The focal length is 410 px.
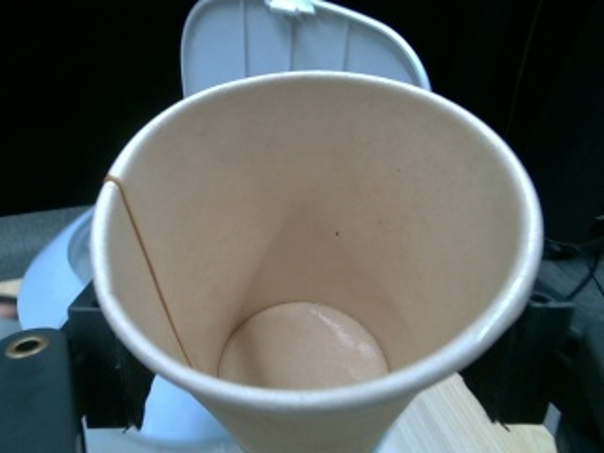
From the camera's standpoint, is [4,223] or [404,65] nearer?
[404,65]

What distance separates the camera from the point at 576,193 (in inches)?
57.43

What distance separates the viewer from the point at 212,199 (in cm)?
10.5

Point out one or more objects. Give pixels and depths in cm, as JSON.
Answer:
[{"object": "cup", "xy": [316, 255], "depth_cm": 14.9}]

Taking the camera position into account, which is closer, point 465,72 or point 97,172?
point 465,72

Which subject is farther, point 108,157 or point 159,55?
point 108,157

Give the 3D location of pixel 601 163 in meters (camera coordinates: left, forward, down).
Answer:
(-0.926, 1.370, -0.197)

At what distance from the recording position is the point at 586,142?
136.2 cm

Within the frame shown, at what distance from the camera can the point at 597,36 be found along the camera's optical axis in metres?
1.195

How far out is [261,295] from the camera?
0.160m

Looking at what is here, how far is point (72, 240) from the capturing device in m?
0.240

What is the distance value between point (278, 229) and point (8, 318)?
310 millimetres

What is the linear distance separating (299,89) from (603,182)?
1614 mm

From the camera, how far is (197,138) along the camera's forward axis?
0.090m

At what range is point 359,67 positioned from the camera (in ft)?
0.666

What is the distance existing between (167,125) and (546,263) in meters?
1.801

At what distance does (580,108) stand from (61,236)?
4.926ft

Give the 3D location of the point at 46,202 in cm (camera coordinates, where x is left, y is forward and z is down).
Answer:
(94.7, 142.5, -8.8)
